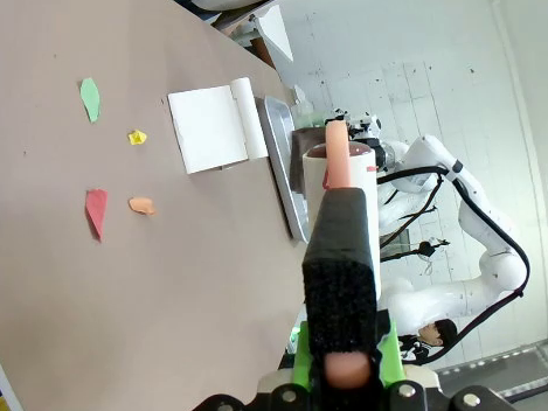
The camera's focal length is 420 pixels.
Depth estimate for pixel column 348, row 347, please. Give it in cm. 10.5 cm.
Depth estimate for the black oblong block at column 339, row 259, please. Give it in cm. 10.0 cm.
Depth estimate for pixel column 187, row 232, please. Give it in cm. 47.7 cm.
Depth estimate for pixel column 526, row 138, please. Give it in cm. 351.6 cm.
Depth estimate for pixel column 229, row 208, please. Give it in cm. 62.7 cm.
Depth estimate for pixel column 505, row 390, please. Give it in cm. 335.4 cm.
